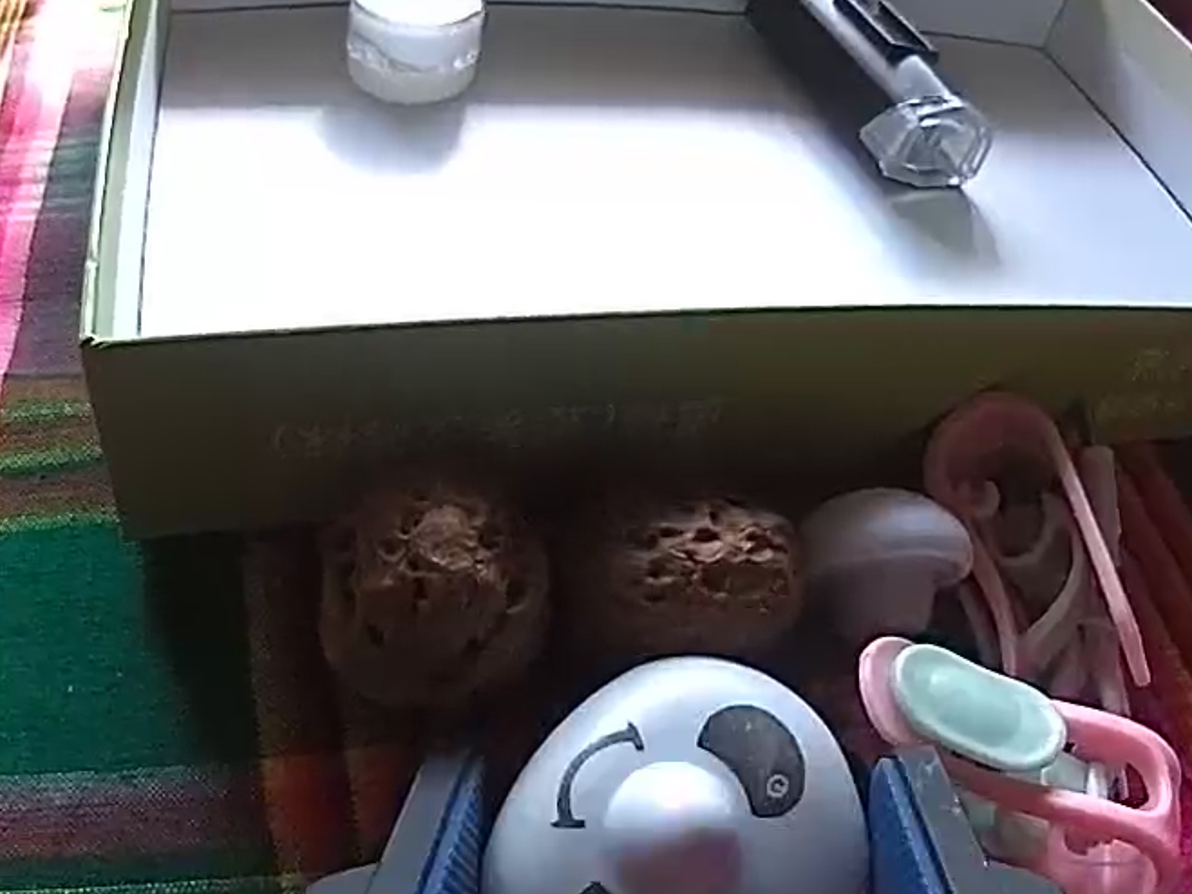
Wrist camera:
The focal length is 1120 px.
the brown wrinkled walnut located at (433, 574) real width ... 2.6 cm.
the brown wrinkled walnut located at (433, 574) depth from viewpoint ... 11.6 cm.
